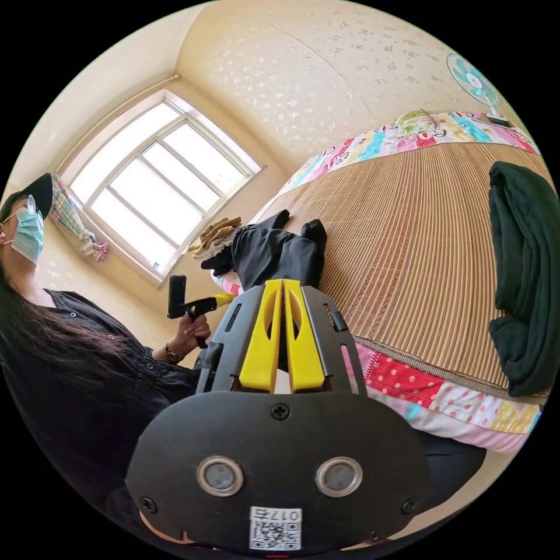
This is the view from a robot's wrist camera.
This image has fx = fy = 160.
Operator: Please tell me whether the mat near (420, 245) or pixel (173, 256) is farther from the camera.
Robot: Pixel (173, 256).
Operator: Figure out whether pixel (208, 164) or pixel (280, 219) is nearer the camera.
Robot: Pixel (280, 219).
Operator: Distance from pixel (280, 219) to the mat near (420, 245)?
Robot: 65.5 centimeters.
Operator: Give me the range from the camera to pixel (319, 177).
Robot: 92.6 centimeters.
Operator: Say the depth of pixel (334, 171).
Robot: 81.5 centimeters.
